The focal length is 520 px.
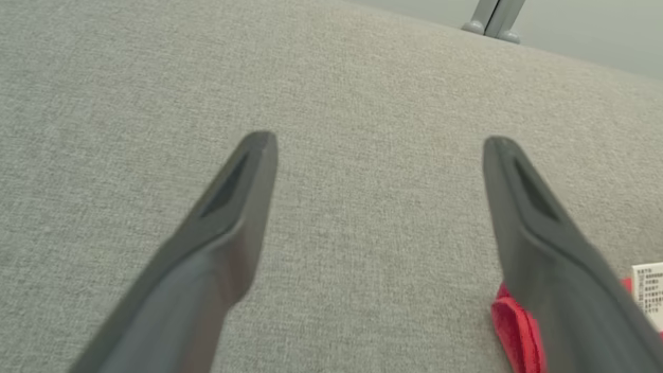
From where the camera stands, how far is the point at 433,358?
229 mm

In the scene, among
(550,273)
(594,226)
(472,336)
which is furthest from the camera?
(594,226)

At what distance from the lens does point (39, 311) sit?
0.21m

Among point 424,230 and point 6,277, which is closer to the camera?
point 6,277

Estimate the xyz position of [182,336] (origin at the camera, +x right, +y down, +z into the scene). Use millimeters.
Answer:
(-19, 19, 71)

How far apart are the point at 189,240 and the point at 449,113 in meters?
0.30

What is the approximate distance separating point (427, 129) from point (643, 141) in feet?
0.63

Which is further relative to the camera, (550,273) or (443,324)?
(443,324)

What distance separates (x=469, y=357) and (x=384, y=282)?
0.05m

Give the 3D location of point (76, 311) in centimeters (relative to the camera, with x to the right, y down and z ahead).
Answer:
(-9.8, 4.8, 21.0)

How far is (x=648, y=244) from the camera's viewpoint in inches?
11.96

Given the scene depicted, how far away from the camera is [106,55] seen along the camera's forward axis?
0.32 meters

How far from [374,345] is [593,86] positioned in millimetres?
355

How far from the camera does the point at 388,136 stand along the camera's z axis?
319 mm

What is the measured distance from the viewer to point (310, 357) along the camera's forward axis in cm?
21.9

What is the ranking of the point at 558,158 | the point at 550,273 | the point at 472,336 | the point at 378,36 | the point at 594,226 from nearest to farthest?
the point at 550,273, the point at 472,336, the point at 594,226, the point at 558,158, the point at 378,36

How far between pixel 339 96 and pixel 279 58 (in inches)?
2.12

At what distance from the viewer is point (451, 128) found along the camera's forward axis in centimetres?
33.9

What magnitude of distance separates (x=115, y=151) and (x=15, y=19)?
0.14 m

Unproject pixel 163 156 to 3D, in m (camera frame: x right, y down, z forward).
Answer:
(-0.085, -0.016, 0.269)

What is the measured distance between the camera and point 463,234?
0.906ft

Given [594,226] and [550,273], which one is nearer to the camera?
[550,273]

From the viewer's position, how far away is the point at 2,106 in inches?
10.68
